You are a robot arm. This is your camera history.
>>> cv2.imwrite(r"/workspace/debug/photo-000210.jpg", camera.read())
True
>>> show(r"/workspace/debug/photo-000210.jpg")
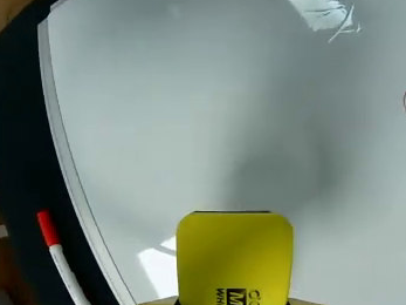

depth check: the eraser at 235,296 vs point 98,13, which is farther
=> point 98,13
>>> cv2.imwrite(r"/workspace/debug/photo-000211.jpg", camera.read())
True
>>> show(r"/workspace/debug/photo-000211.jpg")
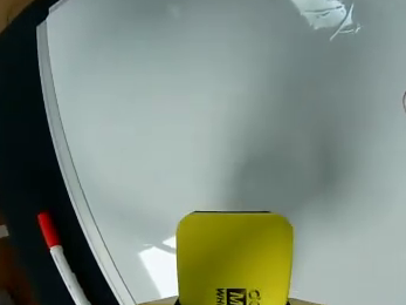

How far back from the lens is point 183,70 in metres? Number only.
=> 0.215
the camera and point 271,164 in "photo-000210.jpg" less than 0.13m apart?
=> no
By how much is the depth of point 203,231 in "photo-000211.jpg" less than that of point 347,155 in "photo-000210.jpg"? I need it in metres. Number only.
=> 0.097
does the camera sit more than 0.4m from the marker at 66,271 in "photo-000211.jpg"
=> no
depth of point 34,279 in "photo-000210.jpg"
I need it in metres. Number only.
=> 0.215
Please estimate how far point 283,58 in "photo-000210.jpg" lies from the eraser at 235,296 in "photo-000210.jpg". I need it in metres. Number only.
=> 0.198
